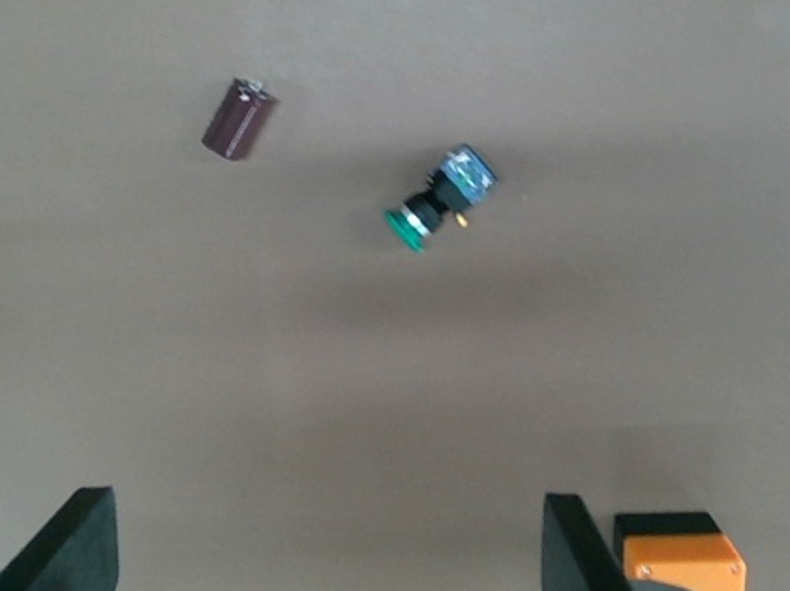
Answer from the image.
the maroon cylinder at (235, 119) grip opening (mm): 33
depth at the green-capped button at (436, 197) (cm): 50.7
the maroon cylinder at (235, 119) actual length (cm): 5.6
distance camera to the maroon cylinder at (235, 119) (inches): 19.6
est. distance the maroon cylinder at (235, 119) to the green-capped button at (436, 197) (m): 0.148
